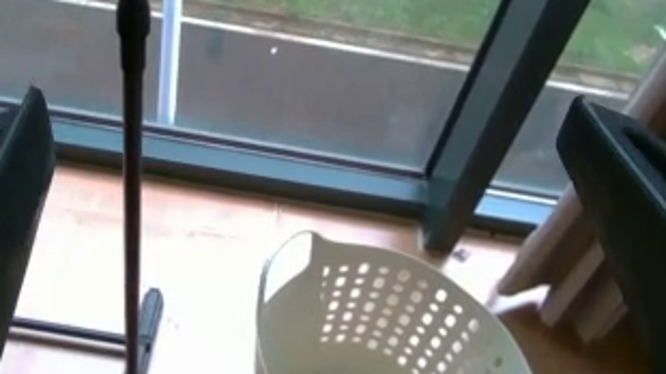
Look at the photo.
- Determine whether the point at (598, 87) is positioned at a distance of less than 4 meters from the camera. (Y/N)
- Y
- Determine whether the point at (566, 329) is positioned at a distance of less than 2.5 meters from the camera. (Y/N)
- Y
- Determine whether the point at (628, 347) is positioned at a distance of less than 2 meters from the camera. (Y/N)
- Y
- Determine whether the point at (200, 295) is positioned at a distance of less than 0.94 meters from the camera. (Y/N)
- N
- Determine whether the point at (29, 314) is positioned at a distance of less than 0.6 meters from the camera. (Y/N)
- N
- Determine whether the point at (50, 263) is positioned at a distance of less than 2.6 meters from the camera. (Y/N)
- Y
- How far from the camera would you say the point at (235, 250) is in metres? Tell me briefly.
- 1.55 meters from the camera.
